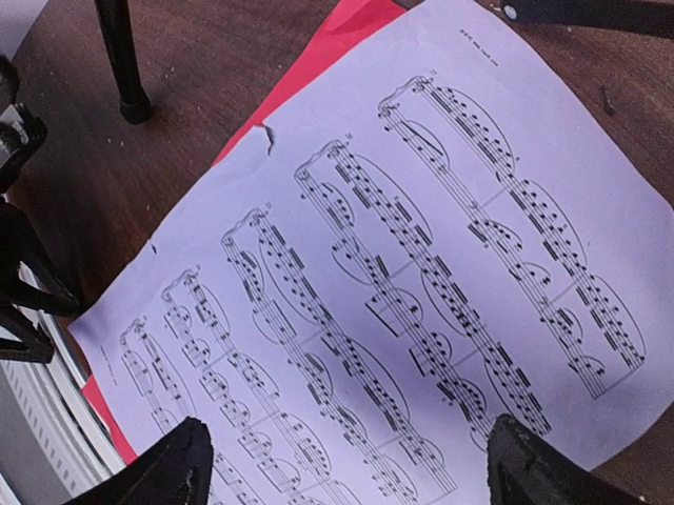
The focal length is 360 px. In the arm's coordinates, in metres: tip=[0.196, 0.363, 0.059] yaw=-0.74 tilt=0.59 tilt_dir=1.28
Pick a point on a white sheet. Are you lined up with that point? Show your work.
White sheet: pixel (438, 258)
Going straight down, the gripper lands at: (379, 398)
Error right in the picture ≈ 0.024 m
Error up in the picture ≈ 0.056 m
Picture right, in the arm's axes = (cos(yaw), sin(yaw)) = (cos(-0.74), sin(-0.74)) = (0.738, -0.674)
Picture up, in the arm's axes = (-sin(yaw), cos(yaw)) = (0.674, 0.738)
Move = error right * picture right + error up * picture up = 0.024 * (0.738, -0.674) + 0.056 * (0.674, 0.738) = (0.055, 0.025) m
New position = tip + move = (0.196, 0.363) + (0.055, 0.025) = (0.251, 0.388) m
Distance to move = sqrt(0.055^2 + 0.025^2) = 0.060 m
Lined up (within 0.02 m)? 0.060 >= 0.02, so no
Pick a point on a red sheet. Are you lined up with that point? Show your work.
Red sheet: pixel (354, 20)
Going straight down, the gripper lands at: (379, 398)
Error right in the picture ≈ -0.005 m
Error up in the picture ≈ 0.173 m
Picture right, in the arm's axes = (cos(yaw), sin(yaw)) = (cos(-0.74), sin(-0.74)) = (0.738, -0.674)
Picture up, in the arm's axes = (-sin(yaw), cos(yaw)) = (0.674, 0.738)
Move = error right * picture right + error up * picture up = -0.005 * (0.738, -0.674) + 0.173 * (0.674, 0.738) = (0.113, 0.131) m
New position = tip + move = (0.196, 0.363) + (0.113, 0.131) = (0.309, 0.494) m
Distance to move = sqrt(0.113^2 + 0.131^2) = 0.173 m
Lined up (within 0.02 m)? 0.173 >= 0.02, so no
